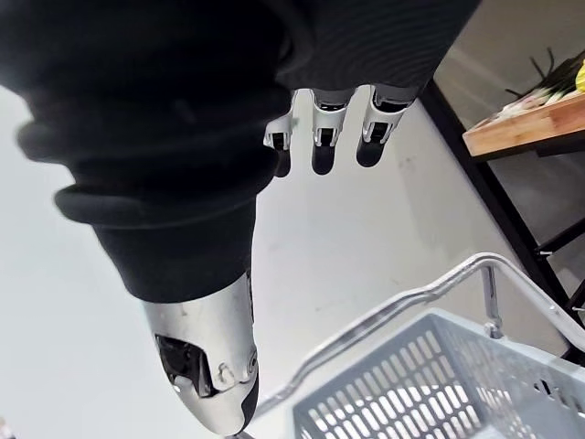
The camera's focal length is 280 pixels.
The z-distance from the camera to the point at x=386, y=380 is 365 millimeters.
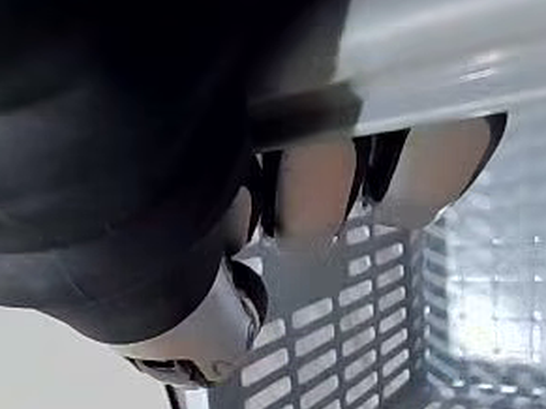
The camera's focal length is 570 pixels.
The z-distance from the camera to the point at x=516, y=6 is 70 millimeters.
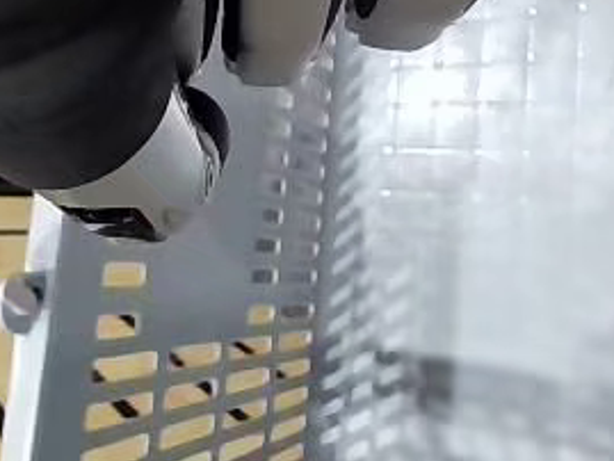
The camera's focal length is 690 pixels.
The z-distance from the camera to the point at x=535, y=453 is 327 millimeters.
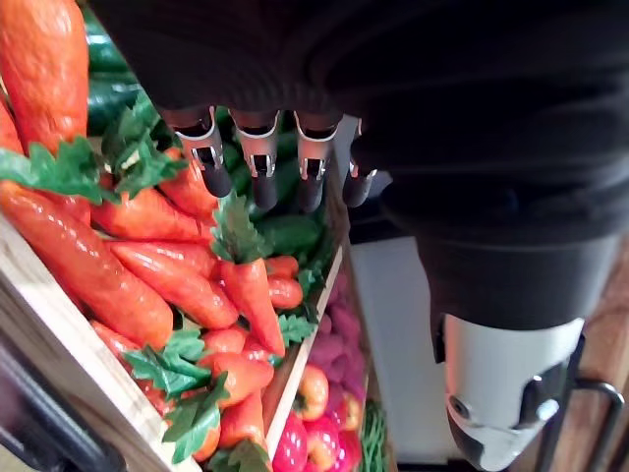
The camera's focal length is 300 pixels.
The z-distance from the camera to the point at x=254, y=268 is 266 millimeters.
